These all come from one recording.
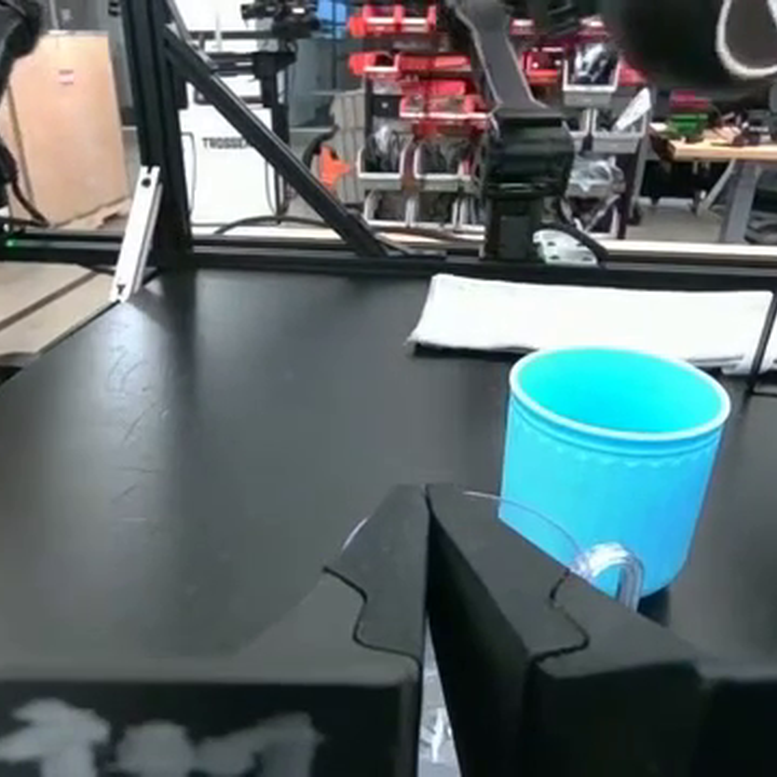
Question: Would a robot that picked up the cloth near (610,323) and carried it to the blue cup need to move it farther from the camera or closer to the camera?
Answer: closer

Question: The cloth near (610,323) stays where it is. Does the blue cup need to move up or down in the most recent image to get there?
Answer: up

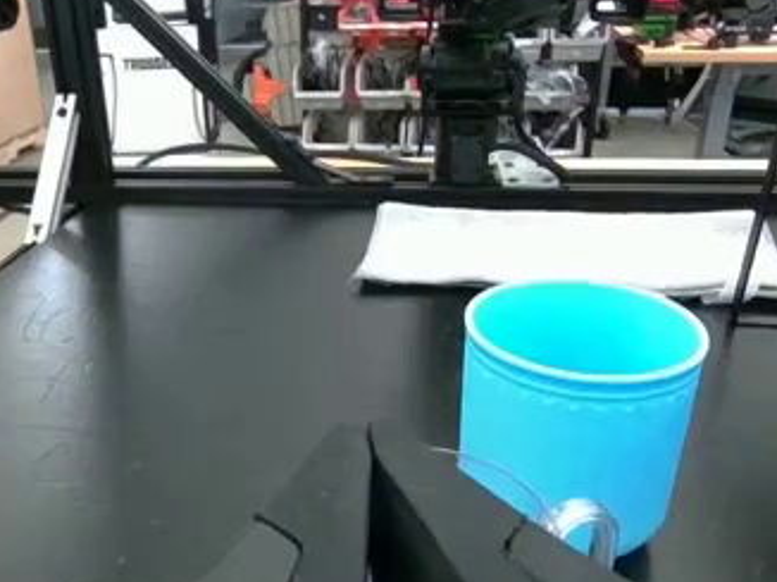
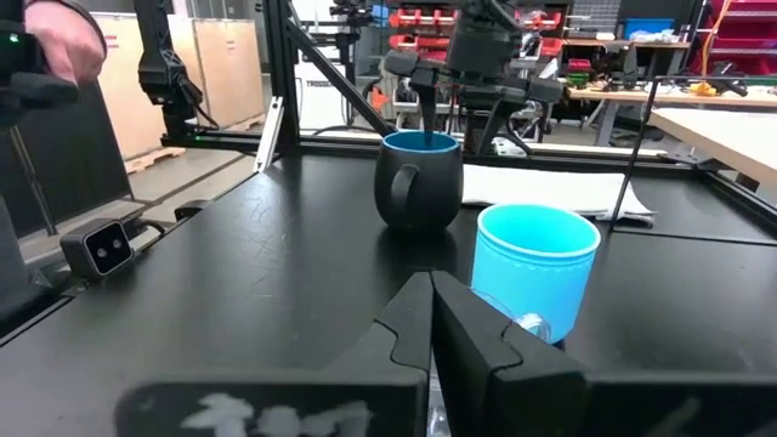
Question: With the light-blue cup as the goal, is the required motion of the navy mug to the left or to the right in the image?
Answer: right

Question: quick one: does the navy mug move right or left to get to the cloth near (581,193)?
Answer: right

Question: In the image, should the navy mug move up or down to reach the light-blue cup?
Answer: down

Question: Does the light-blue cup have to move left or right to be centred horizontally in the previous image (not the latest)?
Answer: left

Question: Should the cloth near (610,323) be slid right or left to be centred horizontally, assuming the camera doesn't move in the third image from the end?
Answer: left

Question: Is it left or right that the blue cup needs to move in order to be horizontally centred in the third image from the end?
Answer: left

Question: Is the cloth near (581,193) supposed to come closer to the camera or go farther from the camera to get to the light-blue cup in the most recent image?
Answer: closer

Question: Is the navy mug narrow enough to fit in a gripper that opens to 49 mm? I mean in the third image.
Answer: no

